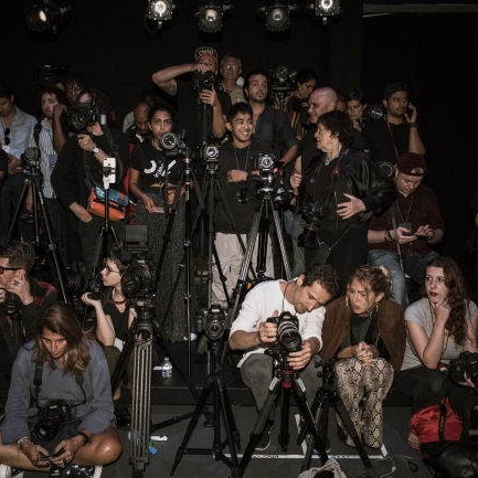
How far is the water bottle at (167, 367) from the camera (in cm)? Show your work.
Edge pixels: (167, 357), (167, 378)
Real span ≈ 15.7 cm
Apparent span = 378 - 357 = 21 px
Focal length ≈ 560 px
Distance = focal length · real span / apparent span = 560 · 15.7 / 21 = 418.7 cm
